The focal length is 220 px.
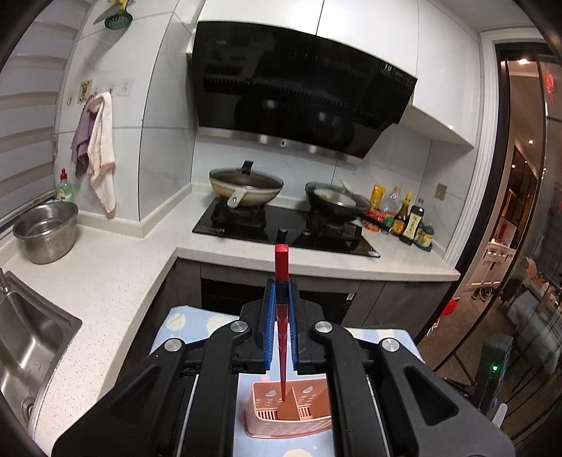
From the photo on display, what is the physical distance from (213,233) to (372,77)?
2.792 feet

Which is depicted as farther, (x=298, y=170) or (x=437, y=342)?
(x=437, y=342)

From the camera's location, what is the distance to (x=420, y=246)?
105.7 centimetres

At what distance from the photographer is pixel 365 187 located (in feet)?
4.02

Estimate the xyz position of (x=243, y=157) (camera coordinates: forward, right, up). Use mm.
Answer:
(1100, -201, 376)

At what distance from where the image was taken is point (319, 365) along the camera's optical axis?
63mm

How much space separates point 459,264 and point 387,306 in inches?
20.23

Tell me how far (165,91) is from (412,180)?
1.44 m

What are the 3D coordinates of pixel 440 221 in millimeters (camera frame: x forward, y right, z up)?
(1030, 942, 37)

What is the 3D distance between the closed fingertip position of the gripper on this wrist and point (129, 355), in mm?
432

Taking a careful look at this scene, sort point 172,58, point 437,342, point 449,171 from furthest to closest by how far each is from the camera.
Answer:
1. point 437,342
2. point 449,171
3. point 172,58

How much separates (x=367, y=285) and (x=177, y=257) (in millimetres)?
700

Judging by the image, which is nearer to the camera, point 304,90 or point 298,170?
point 304,90

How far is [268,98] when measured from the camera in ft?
2.71

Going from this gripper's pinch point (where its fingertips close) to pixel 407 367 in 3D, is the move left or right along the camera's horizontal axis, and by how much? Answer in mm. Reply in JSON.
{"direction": "right", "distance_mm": 41}

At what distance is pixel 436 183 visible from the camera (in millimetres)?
1084

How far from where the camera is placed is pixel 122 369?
0.27 meters

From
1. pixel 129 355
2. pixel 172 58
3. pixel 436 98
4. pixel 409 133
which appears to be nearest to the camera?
pixel 129 355

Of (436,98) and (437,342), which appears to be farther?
(437,342)

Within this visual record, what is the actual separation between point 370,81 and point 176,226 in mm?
927

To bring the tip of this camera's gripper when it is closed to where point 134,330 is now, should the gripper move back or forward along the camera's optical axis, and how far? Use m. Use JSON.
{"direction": "forward", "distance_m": 0.207}

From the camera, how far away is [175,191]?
0.90 m

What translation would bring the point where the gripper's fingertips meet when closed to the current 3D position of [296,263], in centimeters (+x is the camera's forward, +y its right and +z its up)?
(55.9, 4.9, -7.7)

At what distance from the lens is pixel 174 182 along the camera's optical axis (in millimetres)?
858

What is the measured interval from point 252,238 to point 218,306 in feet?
0.96

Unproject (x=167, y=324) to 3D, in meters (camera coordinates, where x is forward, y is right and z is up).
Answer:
(0.417, -0.266, -0.225)

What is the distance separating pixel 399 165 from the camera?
118.3 cm
